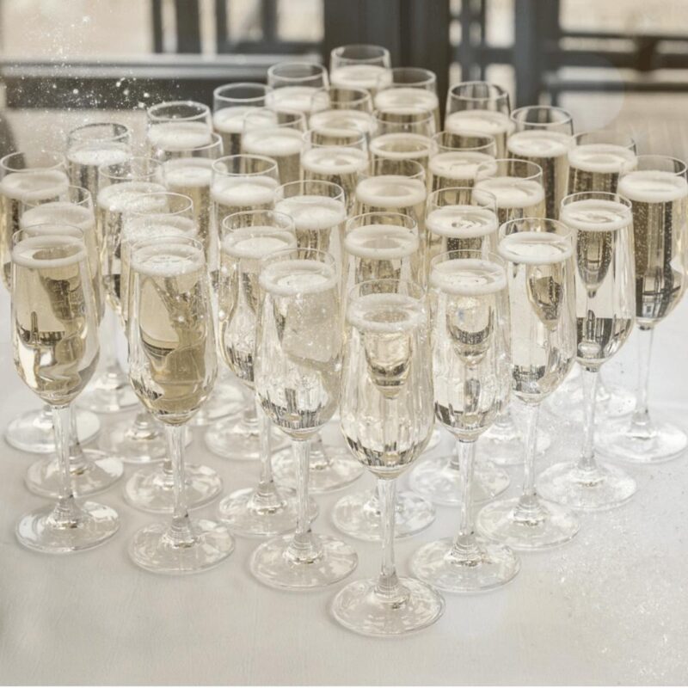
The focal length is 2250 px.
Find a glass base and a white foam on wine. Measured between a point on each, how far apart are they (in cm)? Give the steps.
Glass base: pixel (387, 610), depth ≈ 132.5 cm
White foam on wine: pixel (297, 278), depth ≈ 130.7 cm
Difference in the image plane ≈ 20.2 cm
Depth difference = 132.5 − 130.7 = 1.8 cm
Straight-line distance = √(difference in the image plane² + depth difference²) = √(20.2² + 1.8²) = 20.3 cm
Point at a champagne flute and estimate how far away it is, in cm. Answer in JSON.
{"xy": [386, 439], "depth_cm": 126.5}
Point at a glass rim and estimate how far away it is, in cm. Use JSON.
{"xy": [243, 174], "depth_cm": 154.8}
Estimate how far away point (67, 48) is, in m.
1.854
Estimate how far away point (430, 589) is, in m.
1.354
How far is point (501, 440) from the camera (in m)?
1.589
